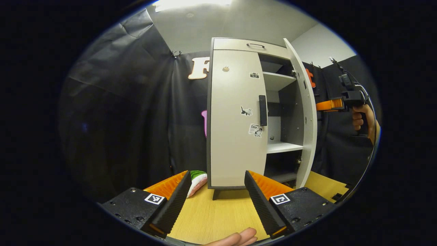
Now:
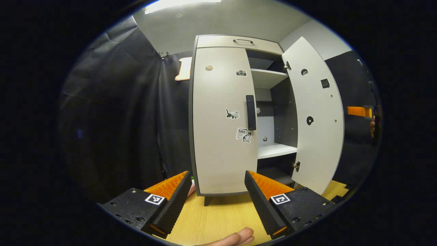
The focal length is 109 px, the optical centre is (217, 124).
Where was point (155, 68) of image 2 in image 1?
[169, 66]
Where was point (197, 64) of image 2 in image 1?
[215, 65]
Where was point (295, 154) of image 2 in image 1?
[300, 151]
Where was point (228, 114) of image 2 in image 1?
[242, 111]
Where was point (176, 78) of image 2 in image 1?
[189, 76]
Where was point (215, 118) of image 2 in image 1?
[230, 114]
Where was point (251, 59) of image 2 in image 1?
[263, 62]
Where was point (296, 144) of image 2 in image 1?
[302, 142]
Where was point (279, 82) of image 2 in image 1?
[287, 85]
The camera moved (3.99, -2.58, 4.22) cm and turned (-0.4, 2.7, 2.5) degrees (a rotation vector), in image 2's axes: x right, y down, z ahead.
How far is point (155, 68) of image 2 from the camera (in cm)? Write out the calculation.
Same point in image 1: (169, 66)
Lens distortion: too large to triangulate
Estimated depth ≈ 75.0 cm
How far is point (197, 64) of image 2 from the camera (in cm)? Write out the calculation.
Same point in image 1: (215, 65)
Lens distortion: too large to triangulate
Estimated depth ≈ 40.7 cm
